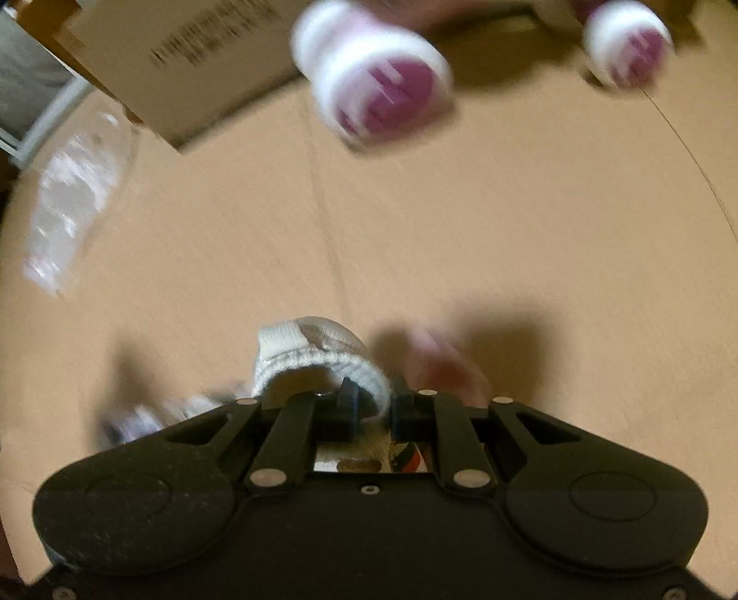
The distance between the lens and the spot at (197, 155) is 0.44 m.
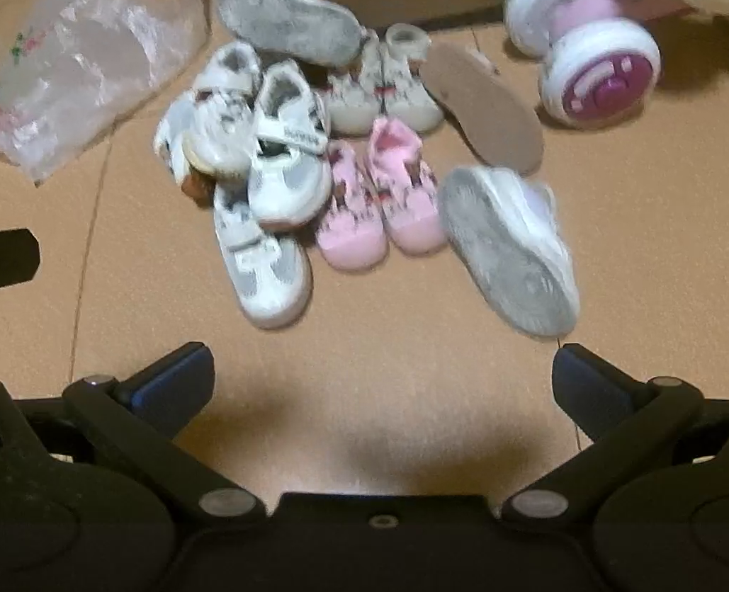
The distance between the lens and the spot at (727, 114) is 0.52 m.
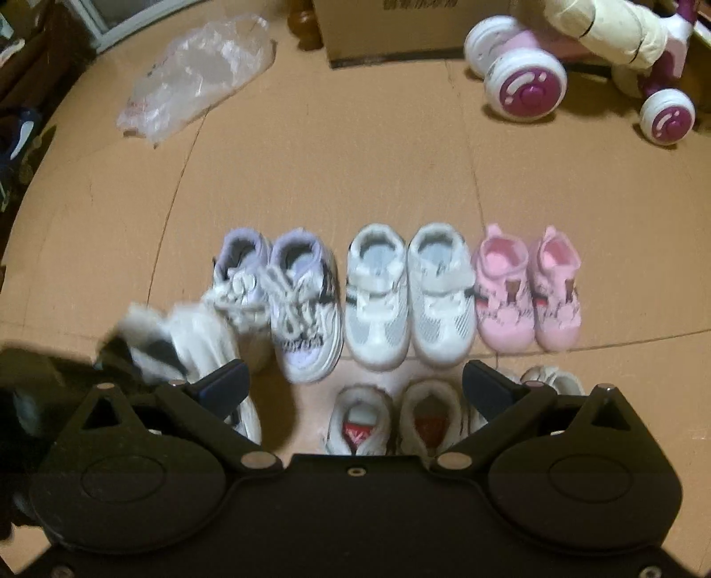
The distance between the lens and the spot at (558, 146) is 0.42 m.
